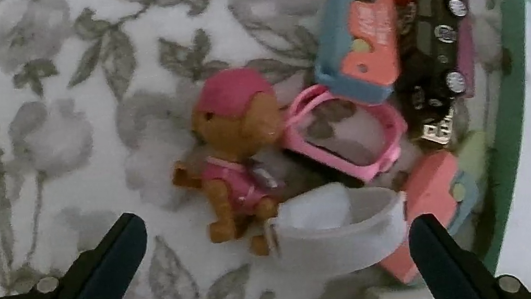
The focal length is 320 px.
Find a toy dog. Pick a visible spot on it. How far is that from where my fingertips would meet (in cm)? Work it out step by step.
Where the fingertips would meet: pixel (275, 210), depth ≈ 13.1 cm
Toy dog: pixel (238, 117), depth ≈ 13.1 cm
Forward = object depth − fingertip depth = 13.1 − 13.1 = 0.0 cm
Right of the fingertips ≈ -1.5 cm
Down from the fingertips ≈ -3.8 cm
Straight-line distance = √(forward² + right² + down²) = √(0.0² + (-1.5)² + (-3.8)²) = 4.1 cm
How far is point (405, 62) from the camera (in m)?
0.15
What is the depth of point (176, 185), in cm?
14.5
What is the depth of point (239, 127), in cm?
13.2
